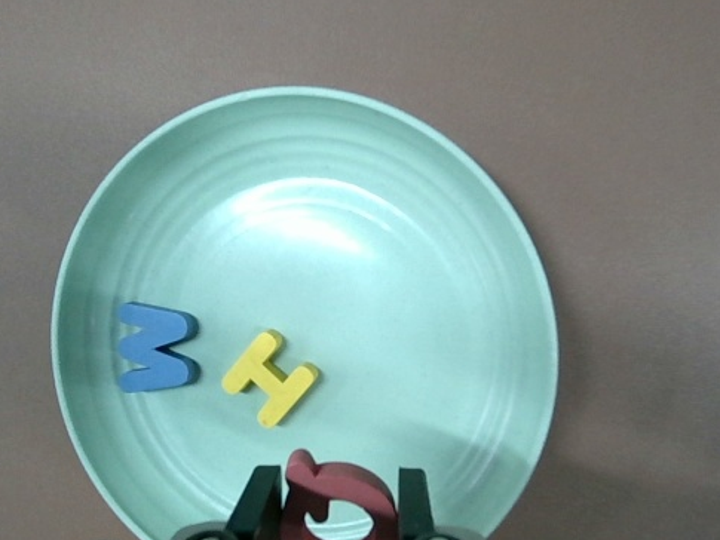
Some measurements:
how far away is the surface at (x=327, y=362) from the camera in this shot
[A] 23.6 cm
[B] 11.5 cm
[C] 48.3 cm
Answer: A
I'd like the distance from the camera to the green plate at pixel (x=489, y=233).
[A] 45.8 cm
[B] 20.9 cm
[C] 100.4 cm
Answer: B
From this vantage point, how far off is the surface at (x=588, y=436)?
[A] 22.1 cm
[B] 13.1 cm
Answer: A
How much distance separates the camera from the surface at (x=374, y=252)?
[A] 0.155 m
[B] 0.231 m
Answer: B
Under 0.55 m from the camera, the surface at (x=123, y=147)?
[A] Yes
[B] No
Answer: A
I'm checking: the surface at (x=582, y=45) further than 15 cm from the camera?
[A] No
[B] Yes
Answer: B
